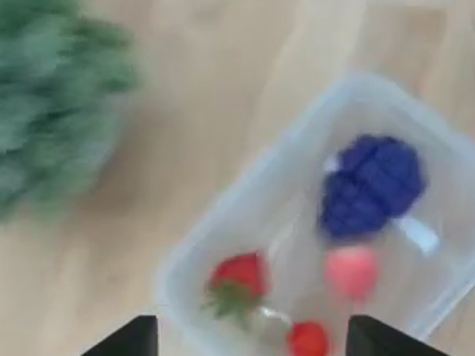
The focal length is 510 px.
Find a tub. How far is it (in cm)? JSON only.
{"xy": [347, 250], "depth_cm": 27.7}
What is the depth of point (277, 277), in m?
0.311
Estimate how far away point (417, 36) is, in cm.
31.7
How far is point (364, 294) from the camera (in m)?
0.286
